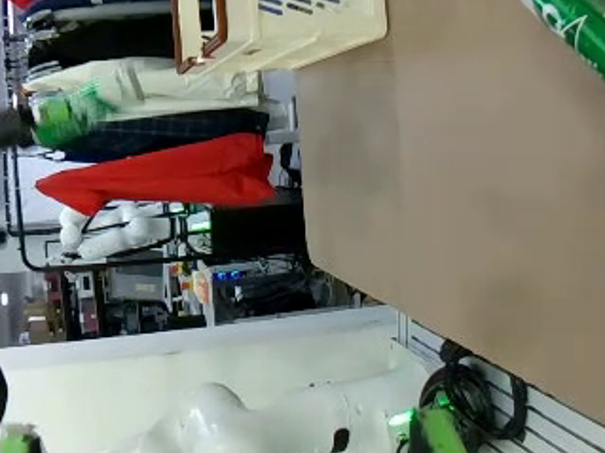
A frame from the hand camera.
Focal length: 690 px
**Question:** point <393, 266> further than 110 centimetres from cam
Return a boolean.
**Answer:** false

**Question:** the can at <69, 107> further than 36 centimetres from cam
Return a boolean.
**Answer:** true

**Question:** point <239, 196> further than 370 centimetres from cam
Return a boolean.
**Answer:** false

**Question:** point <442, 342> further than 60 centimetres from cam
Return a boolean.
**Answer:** true

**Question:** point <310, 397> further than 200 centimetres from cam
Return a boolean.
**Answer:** false

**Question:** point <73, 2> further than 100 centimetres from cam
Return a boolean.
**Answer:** true

